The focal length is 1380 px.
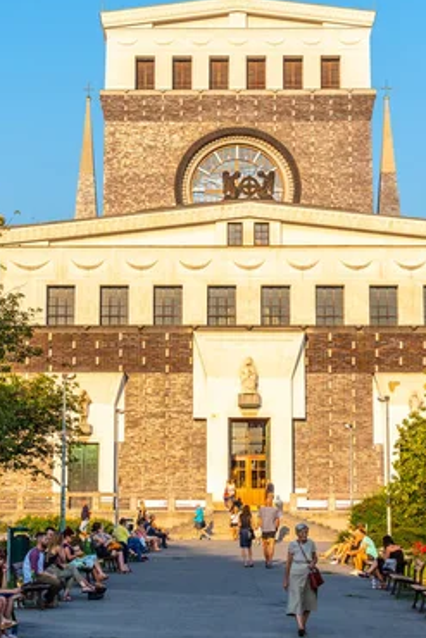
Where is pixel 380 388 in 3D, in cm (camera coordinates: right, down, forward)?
(779, 325, 6409)

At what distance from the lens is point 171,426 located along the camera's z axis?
211ft

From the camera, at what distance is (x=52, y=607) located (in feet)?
82.7

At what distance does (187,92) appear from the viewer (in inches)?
2897

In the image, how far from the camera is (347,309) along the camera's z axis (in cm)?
6621

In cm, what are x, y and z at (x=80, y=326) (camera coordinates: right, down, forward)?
(-624, 36, 6473)

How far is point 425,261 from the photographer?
66.7 m

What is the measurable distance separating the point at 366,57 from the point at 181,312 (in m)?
18.6

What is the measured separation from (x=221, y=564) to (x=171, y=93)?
128ft

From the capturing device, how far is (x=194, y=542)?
2187 inches

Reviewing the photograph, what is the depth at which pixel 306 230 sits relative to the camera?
2634 inches

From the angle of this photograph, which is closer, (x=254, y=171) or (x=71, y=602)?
(x=71, y=602)

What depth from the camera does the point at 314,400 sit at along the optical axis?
64.7 metres

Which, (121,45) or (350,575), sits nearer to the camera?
(350,575)

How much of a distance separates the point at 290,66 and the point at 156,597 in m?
50.9

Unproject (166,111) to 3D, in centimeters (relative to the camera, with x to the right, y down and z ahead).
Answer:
(-249, -1110, 7354)

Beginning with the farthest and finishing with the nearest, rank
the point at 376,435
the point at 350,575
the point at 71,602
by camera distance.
the point at 376,435
the point at 350,575
the point at 71,602

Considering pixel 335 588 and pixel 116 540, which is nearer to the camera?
pixel 335 588

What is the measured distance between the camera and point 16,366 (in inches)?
2557

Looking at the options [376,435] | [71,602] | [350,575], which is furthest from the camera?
[376,435]

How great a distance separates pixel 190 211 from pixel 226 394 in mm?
9213

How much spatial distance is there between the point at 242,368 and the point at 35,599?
3884 centimetres

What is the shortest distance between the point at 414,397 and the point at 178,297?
12.4 meters
